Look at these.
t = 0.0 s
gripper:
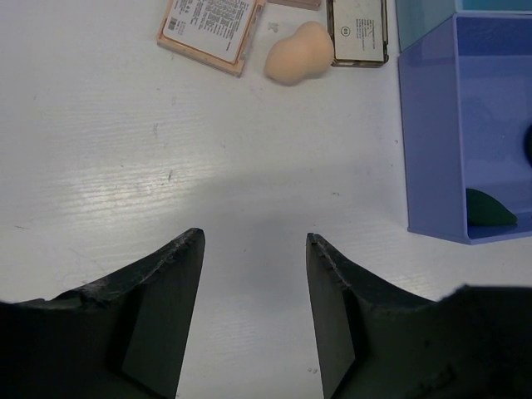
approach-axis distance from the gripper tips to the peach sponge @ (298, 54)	165 millimetres.
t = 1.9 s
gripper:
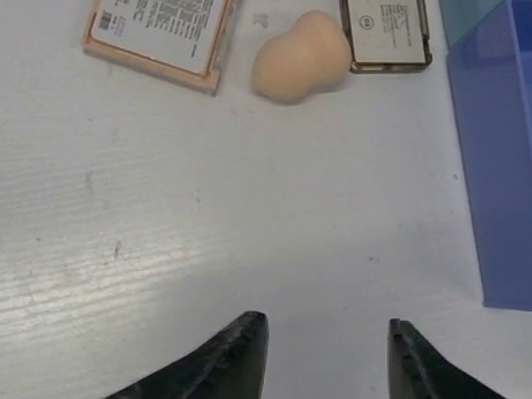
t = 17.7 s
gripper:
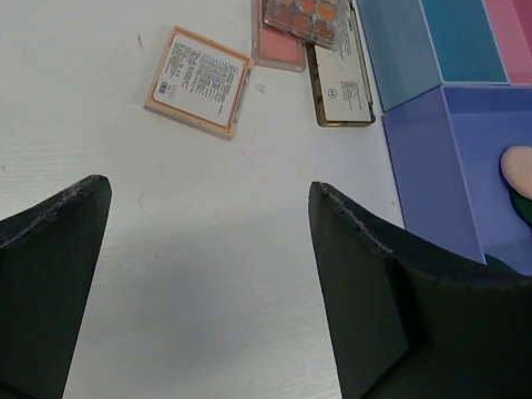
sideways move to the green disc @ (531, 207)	295 millimetres to the right.
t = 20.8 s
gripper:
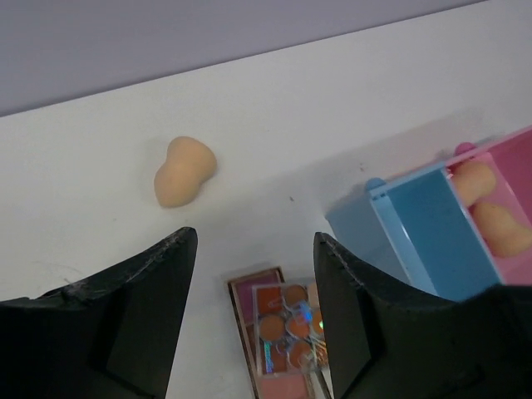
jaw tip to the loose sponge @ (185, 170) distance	109 millimetres.
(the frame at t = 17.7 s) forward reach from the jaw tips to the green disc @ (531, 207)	130 millimetres.
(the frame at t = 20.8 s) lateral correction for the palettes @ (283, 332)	Right.
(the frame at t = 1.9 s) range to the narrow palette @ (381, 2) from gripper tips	243 millimetres.
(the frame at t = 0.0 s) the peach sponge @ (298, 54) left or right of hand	Right.
